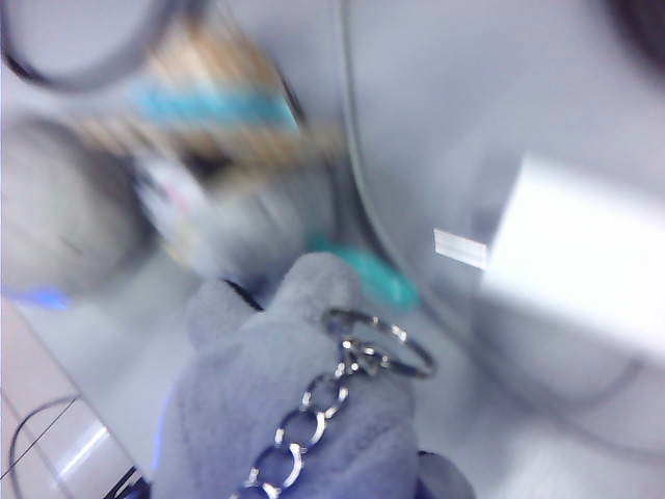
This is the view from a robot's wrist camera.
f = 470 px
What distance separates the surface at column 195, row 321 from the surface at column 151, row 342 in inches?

3.1 inches

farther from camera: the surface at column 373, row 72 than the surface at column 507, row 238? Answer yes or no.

yes

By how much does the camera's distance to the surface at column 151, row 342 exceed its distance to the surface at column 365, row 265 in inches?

2.0 inches

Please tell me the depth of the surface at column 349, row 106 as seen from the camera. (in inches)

6.7 inches

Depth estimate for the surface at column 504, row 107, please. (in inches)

6.2 inches

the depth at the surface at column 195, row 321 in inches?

4.6 inches

